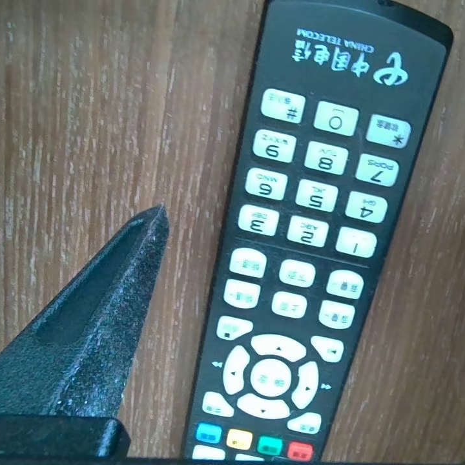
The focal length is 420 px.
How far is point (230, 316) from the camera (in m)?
0.128
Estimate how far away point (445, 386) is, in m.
0.157
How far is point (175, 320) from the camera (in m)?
0.151
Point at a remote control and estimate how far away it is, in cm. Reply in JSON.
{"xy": [351, 53], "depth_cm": 10.5}
